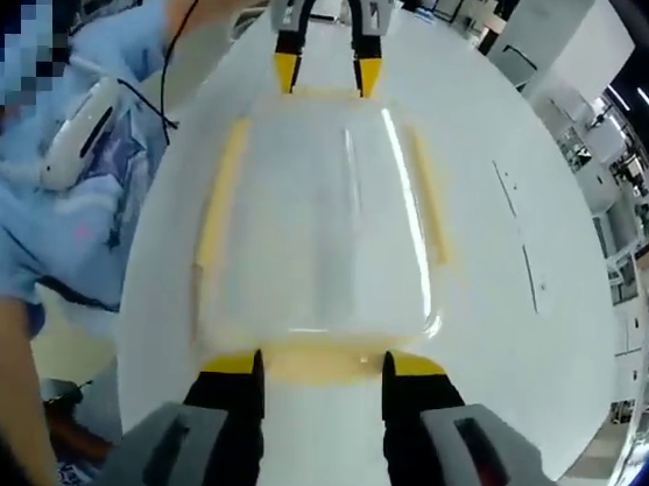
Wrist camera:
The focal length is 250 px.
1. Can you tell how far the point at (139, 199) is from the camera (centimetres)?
29.6 centimetres
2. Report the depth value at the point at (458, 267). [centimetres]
28.2 centimetres
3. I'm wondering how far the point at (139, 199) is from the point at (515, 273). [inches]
23.5 inches
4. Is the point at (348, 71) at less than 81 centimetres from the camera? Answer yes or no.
yes
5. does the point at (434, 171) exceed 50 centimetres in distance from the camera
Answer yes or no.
no
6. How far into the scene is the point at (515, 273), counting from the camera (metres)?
0.298 metres
